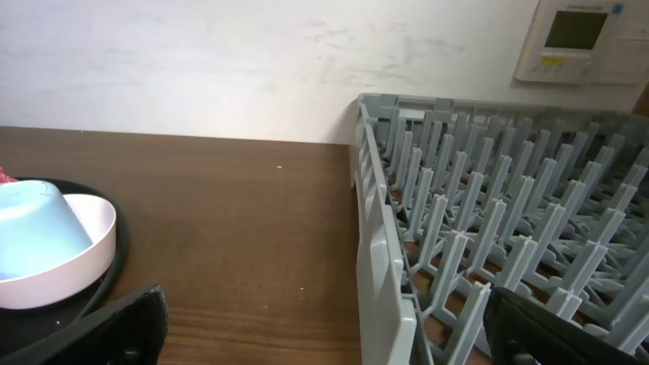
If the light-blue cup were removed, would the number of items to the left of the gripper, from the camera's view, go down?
Yes.
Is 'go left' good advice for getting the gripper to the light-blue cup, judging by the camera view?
Yes.
